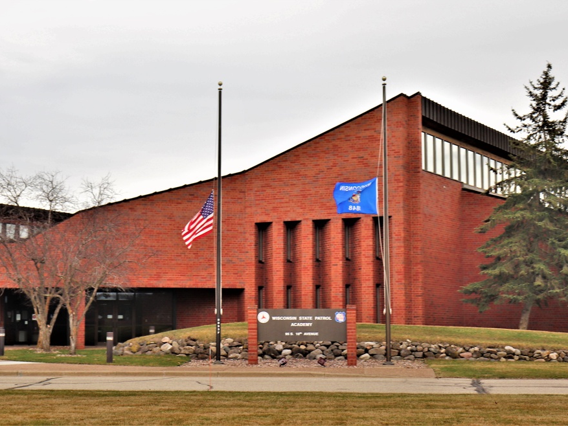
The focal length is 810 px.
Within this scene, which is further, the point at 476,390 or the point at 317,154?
the point at 317,154

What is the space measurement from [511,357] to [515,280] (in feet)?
31.4

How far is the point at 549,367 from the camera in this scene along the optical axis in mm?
25341

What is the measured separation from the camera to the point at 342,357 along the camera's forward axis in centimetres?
2750

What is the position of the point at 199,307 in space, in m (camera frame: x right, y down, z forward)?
(-4.32, 4.83, 41.45)

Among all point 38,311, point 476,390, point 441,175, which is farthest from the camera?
point 441,175

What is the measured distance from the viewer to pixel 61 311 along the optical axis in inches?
1662

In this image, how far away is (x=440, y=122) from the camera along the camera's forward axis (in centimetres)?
3858

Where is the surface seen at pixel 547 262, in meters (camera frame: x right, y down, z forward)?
(11.99, 2.25, 36.91)

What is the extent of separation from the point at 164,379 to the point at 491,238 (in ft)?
73.5

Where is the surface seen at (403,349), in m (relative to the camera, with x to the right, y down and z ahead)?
(4.15, 4.72, 28.12)

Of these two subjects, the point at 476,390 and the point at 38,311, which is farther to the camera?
the point at 38,311

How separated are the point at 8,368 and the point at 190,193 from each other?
18.1m

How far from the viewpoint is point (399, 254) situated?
119ft

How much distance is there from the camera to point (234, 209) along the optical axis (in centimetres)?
3959

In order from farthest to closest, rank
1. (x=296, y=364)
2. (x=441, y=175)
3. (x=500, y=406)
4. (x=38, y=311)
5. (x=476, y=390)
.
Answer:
(x=441, y=175) > (x=38, y=311) > (x=296, y=364) > (x=476, y=390) > (x=500, y=406)

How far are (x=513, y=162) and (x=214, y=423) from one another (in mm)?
30614

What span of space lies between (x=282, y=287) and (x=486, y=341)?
12338 mm

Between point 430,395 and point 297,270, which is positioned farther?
point 297,270

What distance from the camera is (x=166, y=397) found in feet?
50.3

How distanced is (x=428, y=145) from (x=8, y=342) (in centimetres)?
2341

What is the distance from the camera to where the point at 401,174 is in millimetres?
36418

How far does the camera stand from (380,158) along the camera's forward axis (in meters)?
36.2
